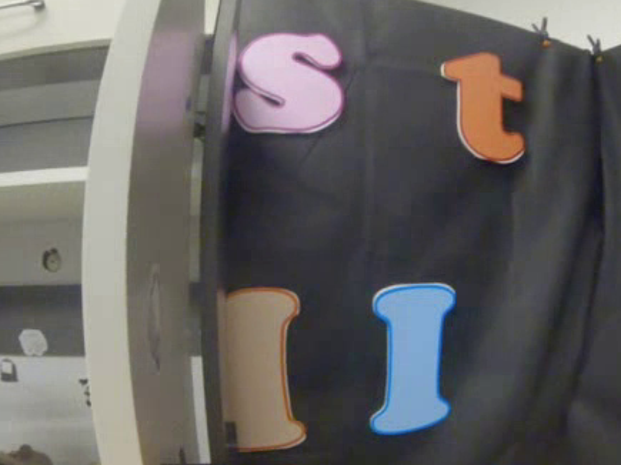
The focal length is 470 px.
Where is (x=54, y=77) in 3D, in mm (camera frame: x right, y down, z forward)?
(-301, -220, 456)

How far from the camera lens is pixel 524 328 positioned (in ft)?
2.390

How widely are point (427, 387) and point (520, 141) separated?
54.3 centimetres

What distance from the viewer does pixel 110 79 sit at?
0.445ft

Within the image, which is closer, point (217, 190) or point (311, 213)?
point (217, 190)

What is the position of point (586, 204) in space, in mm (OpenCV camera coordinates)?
(528, -81, 774)

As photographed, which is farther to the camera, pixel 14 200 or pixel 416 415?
pixel 416 415

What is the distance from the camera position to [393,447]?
705 millimetres

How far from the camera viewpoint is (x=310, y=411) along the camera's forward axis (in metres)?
0.683

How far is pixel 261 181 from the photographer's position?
2.281ft

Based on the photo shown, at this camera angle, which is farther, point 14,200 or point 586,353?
point 586,353

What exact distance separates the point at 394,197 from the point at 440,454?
529 mm

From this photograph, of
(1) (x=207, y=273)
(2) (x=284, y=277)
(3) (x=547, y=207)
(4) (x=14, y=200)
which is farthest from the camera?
(3) (x=547, y=207)

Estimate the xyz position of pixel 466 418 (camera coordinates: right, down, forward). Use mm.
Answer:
(279, 373, 720)

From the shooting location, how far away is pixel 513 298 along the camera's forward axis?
2.441ft

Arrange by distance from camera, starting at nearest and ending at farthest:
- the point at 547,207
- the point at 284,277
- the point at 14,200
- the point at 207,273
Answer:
the point at 207,273
the point at 14,200
the point at 284,277
the point at 547,207

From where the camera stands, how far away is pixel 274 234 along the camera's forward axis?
687 mm

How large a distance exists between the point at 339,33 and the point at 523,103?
0.390m

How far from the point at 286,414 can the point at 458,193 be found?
512 mm

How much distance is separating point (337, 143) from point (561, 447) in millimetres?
812

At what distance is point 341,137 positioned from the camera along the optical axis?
735mm

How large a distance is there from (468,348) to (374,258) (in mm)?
251

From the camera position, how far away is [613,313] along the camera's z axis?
71.7 cm
